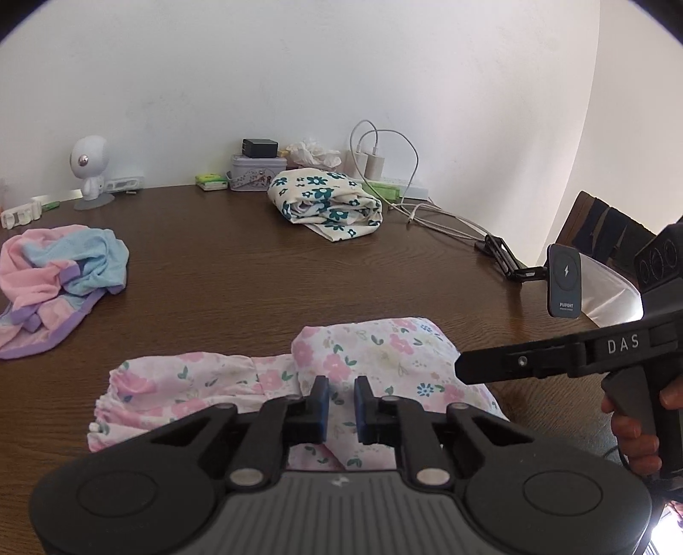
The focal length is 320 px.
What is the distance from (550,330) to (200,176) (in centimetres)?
64.5

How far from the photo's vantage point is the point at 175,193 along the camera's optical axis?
0.504 m

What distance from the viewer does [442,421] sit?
0.092 meters

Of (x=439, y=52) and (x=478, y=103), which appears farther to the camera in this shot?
(x=478, y=103)

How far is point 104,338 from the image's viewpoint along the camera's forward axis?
0.671 ft

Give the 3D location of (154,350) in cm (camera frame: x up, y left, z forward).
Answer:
(-3.1, 14.1, 21.0)

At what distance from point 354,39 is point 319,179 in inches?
14.42

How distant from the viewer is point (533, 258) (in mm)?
1141

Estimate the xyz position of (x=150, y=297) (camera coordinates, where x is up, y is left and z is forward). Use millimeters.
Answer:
(11, 177, 257)

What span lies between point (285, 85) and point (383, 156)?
284 mm

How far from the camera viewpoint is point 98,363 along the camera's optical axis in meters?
0.184

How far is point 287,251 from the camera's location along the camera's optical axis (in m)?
0.373

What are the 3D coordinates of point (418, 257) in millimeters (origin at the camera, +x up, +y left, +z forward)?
(72, -107, 427)

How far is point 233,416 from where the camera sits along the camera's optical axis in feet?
0.287

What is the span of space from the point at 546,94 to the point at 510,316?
92.0 cm

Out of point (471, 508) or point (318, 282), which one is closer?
point (471, 508)

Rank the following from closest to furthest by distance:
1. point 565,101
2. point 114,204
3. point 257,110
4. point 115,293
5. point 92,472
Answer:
point 92,472 → point 115,293 → point 114,204 → point 257,110 → point 565,101

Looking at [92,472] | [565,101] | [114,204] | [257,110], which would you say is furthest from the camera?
[565,101]

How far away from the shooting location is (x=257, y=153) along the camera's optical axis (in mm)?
533

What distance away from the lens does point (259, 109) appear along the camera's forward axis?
529 millimetres

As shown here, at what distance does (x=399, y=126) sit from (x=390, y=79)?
12.1 cm

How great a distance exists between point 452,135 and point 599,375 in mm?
683

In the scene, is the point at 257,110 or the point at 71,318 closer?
the point at 71,318
